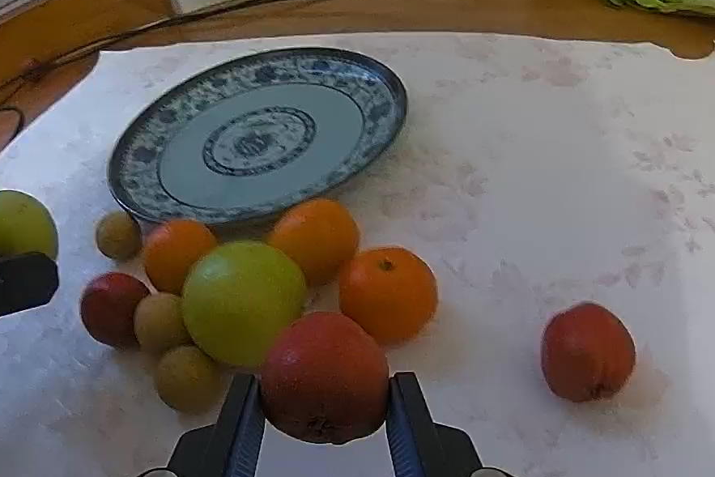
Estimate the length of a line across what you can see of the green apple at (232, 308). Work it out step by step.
Actual span ~ 4.5 cm
Opposite edges: (199, 348), (280, 251)
Span in pixels = sqrt((280 - 199)**2 + (348 - 251)**2) = 126 px
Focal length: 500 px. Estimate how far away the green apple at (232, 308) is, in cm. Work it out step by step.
Depth = focal length * actual span / span in pixels = 500 * 4.5 / 126 = 17.9 cm
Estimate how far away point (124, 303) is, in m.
0.190
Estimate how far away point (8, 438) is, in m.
0.180
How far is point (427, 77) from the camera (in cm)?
31.1
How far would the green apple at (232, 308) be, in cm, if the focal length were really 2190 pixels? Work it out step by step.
Depth = focal length * actual span / span in pixels = 2190 * 4.5 / 126 = 78.2 cm
